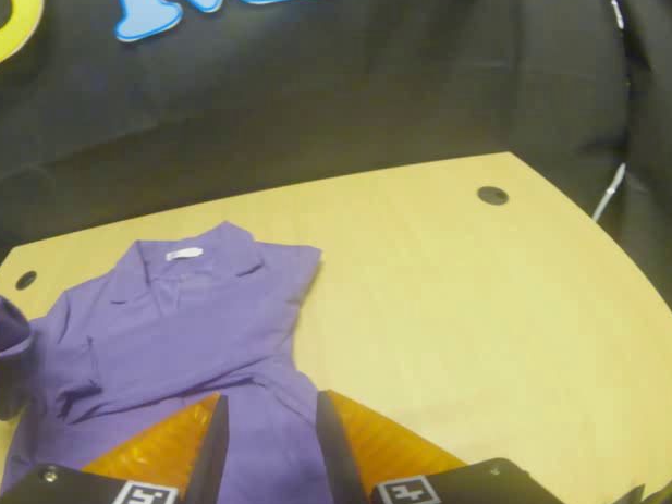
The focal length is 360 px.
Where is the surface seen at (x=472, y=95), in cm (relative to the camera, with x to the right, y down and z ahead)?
(26.5, -31.8, 55.4)

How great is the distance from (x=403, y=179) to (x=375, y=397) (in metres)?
0.443

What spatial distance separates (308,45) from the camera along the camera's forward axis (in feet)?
1.456

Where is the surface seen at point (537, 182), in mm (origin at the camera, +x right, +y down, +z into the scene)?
(383, -141, 566)

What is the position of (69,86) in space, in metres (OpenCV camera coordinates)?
(-0.426, -0.322, 0.395)

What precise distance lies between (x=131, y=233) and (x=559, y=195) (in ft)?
2.548

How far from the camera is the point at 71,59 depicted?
1.191ft

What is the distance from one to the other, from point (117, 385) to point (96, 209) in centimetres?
46.6

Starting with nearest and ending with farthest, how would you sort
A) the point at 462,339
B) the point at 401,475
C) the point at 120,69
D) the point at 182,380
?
the point at 401,475
the point at 182,380
the point at 462,339
the point at 120,69

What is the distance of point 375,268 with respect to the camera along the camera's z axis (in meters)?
0.436

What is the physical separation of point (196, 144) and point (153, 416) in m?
0.476

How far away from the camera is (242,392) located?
289 mm

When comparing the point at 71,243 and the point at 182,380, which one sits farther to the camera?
the point at 71,243

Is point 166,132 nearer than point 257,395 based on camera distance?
No

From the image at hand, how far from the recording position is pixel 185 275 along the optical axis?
0.443 m

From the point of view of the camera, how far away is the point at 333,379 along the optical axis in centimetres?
31.3

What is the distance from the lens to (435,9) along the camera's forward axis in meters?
0.425

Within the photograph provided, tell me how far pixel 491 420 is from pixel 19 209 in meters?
0.921

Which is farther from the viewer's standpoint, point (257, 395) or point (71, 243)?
point (71, 243)

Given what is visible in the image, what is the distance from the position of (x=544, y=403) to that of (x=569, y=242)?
0.280m

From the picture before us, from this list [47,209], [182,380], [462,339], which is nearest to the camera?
[182,380]

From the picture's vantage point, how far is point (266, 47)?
1.420 feet

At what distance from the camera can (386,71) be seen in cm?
49.8
